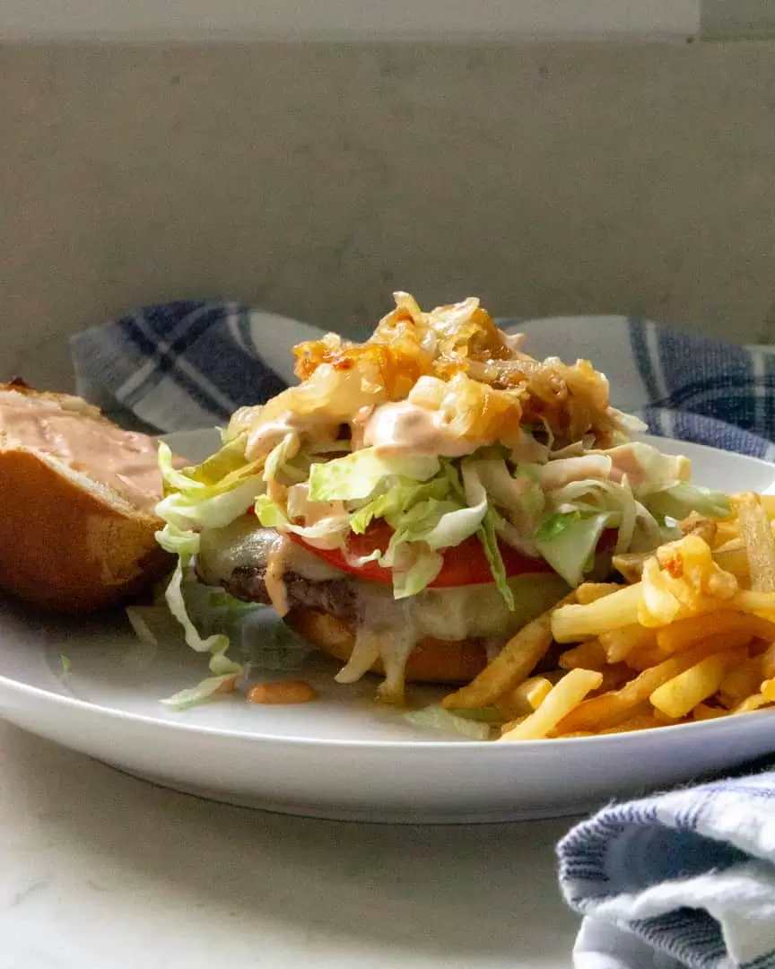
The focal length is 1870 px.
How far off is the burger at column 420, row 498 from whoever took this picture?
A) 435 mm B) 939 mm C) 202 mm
A
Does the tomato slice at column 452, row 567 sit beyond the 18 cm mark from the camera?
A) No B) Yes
B
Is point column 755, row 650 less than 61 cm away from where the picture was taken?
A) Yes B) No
A
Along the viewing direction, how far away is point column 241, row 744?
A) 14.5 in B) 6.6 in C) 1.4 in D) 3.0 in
A
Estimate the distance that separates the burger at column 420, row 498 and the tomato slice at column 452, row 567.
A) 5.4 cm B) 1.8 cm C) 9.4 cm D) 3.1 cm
B
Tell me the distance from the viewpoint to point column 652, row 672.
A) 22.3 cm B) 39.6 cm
B
